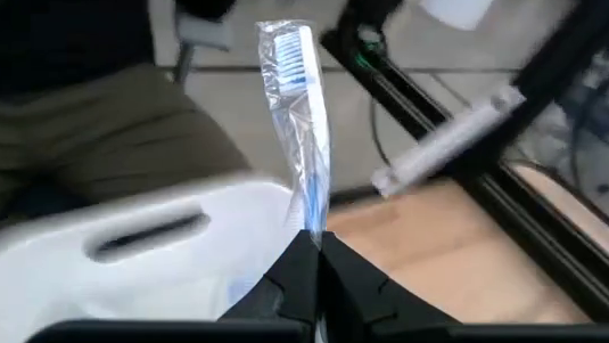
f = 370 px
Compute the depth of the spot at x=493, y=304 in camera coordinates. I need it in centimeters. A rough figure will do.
~30 cm
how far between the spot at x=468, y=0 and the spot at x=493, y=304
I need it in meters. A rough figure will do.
~3.94 m
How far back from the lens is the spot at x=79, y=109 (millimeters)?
~478 mm
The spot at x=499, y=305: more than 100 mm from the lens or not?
yep
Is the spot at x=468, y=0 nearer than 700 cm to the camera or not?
yep
